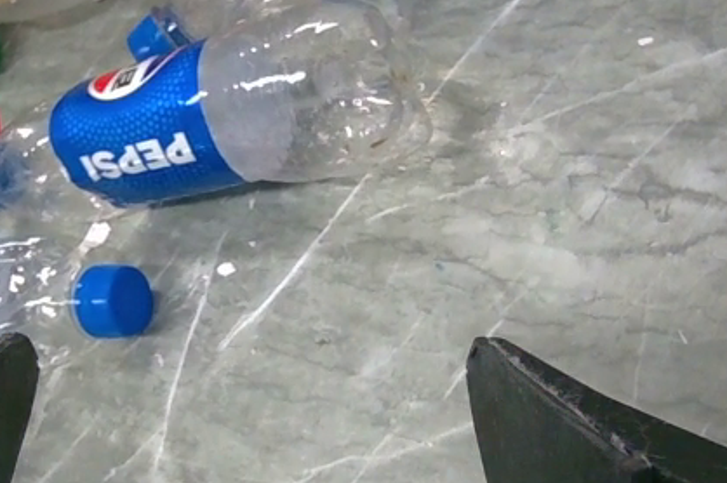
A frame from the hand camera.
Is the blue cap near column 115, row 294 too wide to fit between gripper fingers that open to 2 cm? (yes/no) yes
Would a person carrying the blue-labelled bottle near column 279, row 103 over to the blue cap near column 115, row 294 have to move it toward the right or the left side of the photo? left
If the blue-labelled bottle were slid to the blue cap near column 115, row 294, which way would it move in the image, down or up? down
